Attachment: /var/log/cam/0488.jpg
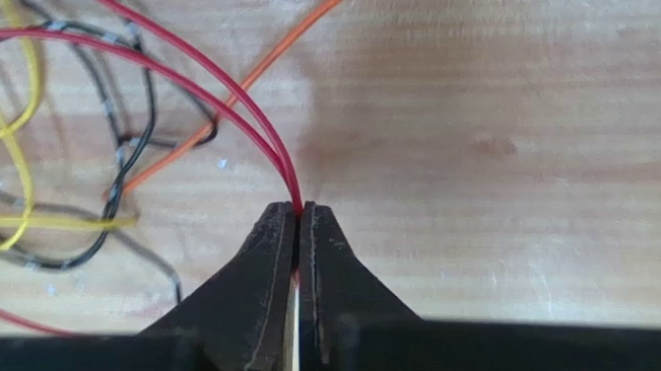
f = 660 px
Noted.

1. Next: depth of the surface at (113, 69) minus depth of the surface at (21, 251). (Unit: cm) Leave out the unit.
-4.5
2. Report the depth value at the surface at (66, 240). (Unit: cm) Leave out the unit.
18.5
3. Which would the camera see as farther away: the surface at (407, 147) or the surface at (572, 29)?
surface at (407, 147)
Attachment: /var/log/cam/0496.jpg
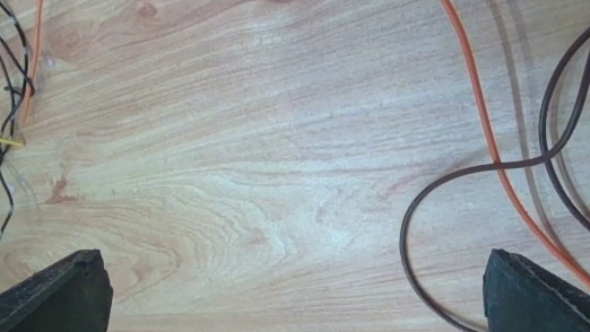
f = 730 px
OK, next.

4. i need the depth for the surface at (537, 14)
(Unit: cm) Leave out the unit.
18.5
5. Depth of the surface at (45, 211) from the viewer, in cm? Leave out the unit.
34.1
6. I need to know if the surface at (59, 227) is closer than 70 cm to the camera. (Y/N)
Y
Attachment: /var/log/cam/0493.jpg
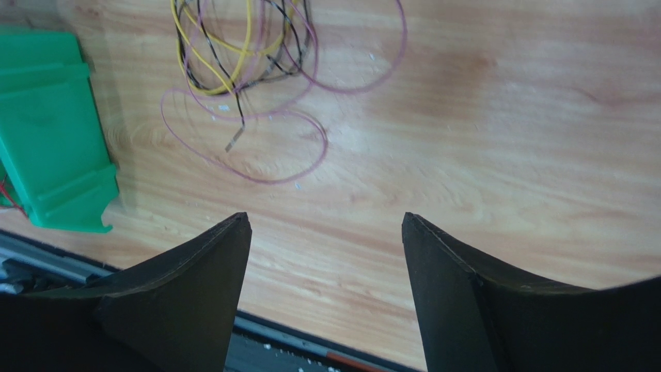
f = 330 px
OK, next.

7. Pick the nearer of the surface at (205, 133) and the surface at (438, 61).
surface at (438, 61)
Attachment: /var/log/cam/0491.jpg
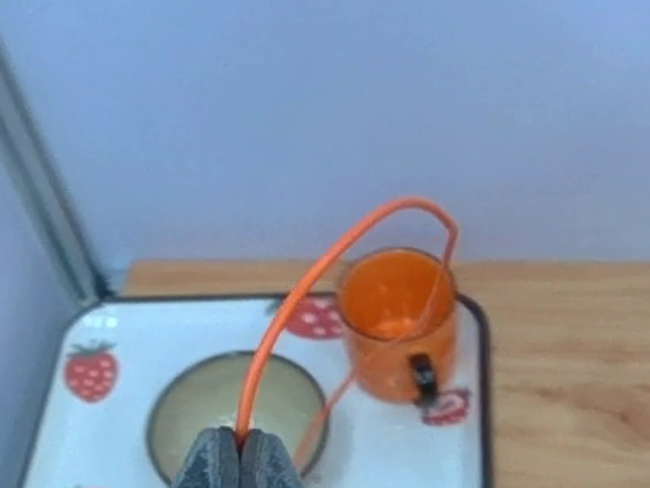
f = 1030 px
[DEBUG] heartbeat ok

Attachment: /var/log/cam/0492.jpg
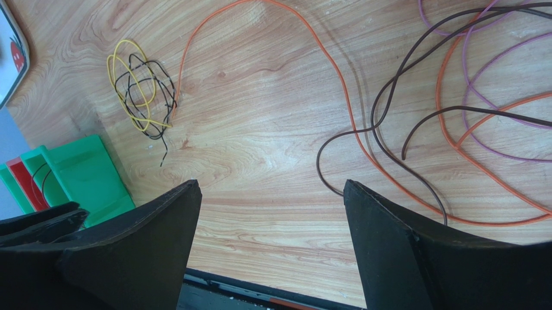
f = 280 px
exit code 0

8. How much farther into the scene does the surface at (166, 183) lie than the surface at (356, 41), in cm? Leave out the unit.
20.5
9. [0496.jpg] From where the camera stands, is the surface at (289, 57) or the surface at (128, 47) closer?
surface at (289, 57)
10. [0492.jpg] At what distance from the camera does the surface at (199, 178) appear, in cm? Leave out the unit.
34.2
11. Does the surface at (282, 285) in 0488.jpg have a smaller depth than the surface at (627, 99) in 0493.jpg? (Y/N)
Y
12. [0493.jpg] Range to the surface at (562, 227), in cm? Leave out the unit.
20.2
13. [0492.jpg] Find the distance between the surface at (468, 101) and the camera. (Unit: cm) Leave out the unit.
16.4
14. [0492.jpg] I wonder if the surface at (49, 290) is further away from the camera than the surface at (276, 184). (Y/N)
N
